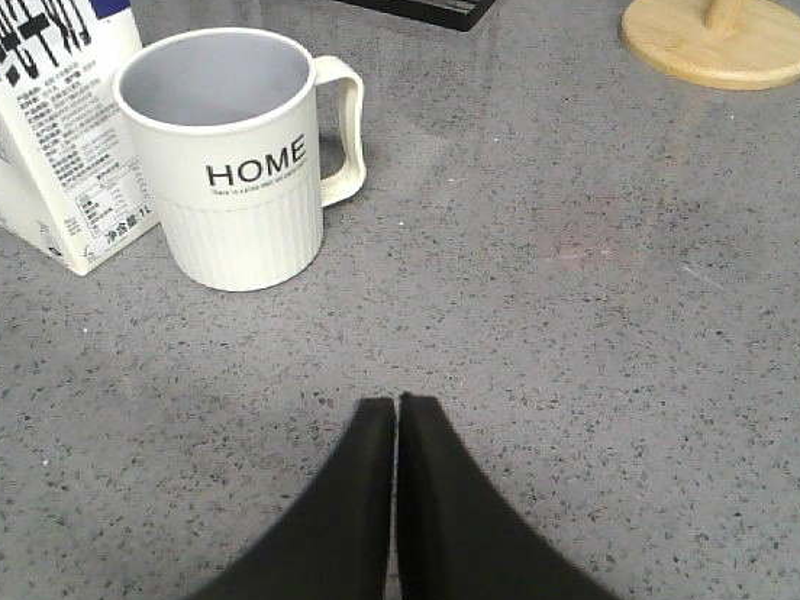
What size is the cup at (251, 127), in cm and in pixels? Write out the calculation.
Actual size ≈ 11.7 cm
Edge pixels: (216, 29), (303, 267)
Size in the image = sqrt((303 - 216)^2 + (267 - 29)^2) = 253 px
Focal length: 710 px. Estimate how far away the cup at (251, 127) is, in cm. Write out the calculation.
Distance = focal length * actual size / size in the image = 710 * 11.7 / 253 = 32.8 cm
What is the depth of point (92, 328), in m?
0.327
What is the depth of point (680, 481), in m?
0.279
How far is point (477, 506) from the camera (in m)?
0.080
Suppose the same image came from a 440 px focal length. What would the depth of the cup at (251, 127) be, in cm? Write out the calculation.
Distance = focal length * actual size / size in the image = 440 * 11.7 / 253 = 20.3 cm
